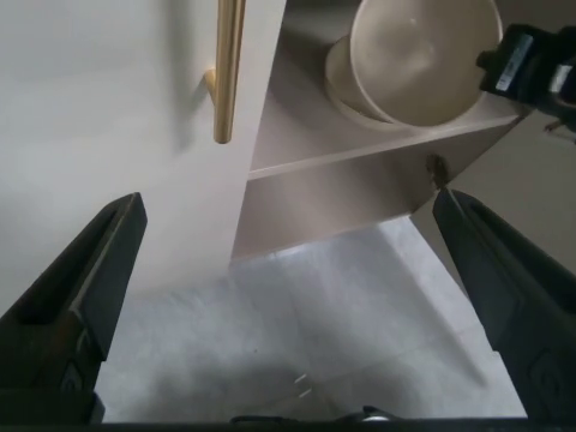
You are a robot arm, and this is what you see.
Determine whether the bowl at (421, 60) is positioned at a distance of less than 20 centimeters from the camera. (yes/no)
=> no
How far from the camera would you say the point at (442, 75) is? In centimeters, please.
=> About 43.9 centimeters from the camera.
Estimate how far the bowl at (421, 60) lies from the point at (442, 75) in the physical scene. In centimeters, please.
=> About 2.9 centimeters apart.
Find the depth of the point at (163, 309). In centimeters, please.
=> About 68.9 centimeters from the camera.
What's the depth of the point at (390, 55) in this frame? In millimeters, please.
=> It's about 448 millimeters away.
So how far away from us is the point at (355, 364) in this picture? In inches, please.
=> Approximately 29.0 inches.
